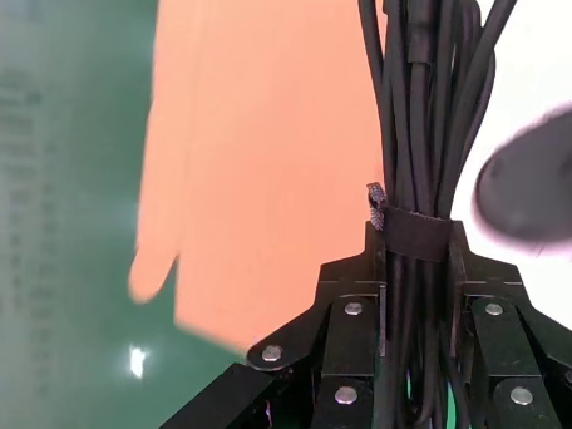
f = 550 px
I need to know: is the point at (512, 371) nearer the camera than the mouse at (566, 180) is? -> Yes.
